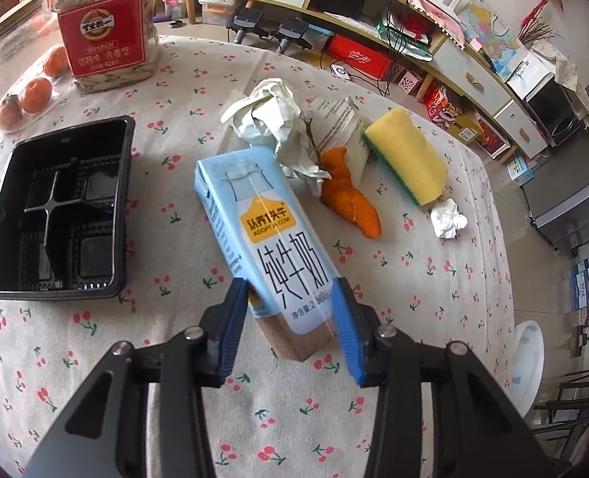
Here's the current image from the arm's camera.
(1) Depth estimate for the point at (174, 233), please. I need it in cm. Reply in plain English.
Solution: About 14 cm.
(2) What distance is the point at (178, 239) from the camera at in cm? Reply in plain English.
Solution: 14 cm or so.
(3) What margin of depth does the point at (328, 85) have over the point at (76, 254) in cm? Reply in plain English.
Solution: It's 13 cm farther away.
